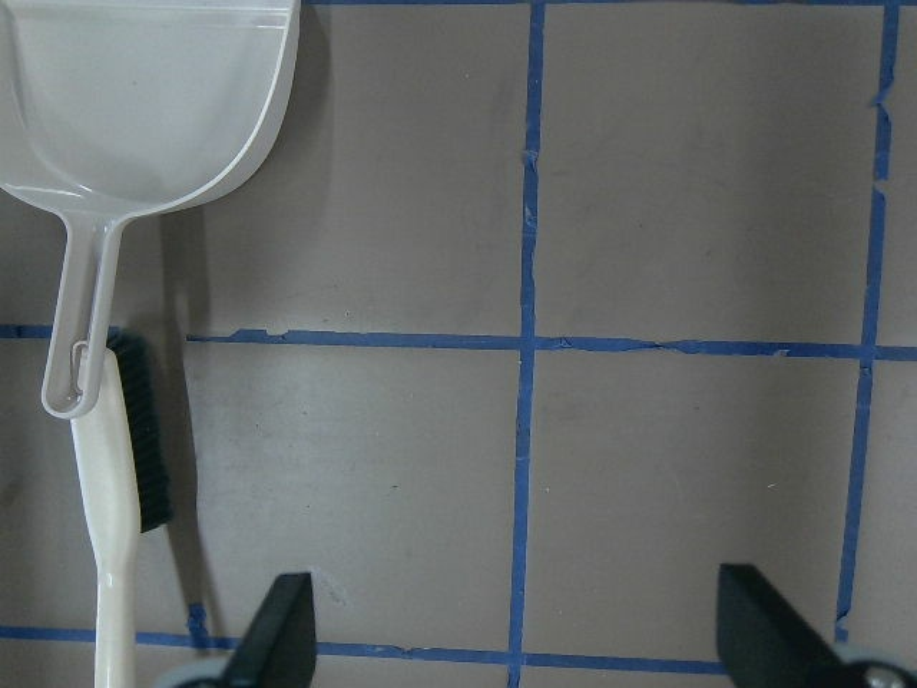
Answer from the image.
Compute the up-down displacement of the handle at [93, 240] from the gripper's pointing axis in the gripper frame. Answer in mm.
Aligning the fingers with the handle at [93, 240], as seen in the wrist camera, takes a vertical move of 94 millimetres up.
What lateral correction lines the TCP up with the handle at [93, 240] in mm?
Lining my fingers up with the handle at [93, 240] takes a sideways move of 245 millimetres left.
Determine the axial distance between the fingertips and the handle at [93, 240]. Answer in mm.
Along the tool axis, the handle at [93, 240] sits beyond the tool tip by 271 millimetres.
